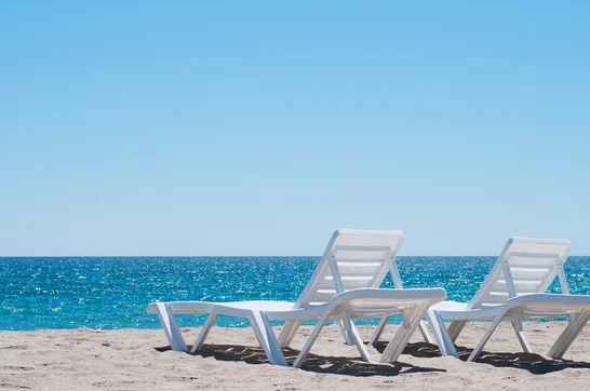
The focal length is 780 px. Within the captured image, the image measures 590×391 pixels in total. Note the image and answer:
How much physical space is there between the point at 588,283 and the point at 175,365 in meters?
44.7

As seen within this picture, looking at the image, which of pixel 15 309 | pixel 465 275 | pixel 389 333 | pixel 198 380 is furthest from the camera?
pixel 465 275

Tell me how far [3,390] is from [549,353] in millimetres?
4506

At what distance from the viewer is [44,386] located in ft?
16.2

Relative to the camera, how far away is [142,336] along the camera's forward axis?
8.34 metres

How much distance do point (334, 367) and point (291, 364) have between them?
19.3 inches

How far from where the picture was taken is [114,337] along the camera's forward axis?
8044 mm

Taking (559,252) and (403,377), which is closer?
(403,377)

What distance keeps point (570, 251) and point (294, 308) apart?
8.92ft

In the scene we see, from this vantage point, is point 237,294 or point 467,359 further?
point 237,294

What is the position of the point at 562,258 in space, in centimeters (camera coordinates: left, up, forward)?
(-244, -58, 713)

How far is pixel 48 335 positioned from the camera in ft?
26.1

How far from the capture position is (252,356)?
6851 mm

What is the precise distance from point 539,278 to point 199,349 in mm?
3184

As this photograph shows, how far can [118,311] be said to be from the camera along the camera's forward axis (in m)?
23.8

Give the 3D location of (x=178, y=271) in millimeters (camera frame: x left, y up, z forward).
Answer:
(10001, -6562, 67129)

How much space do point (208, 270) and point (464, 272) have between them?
22962mm

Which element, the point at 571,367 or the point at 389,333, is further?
the point at 389,333

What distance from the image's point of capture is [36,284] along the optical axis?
4166 cm

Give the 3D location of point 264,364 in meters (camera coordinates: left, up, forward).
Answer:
(0.24, -1.33, 6.14)

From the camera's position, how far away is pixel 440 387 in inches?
196

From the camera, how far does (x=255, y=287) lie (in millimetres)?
41181

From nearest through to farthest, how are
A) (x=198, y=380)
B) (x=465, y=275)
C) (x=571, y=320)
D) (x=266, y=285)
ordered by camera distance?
(x=198, y=380)
(x=571, y=320)
(x=266, y=285)
(x=465, y=275)
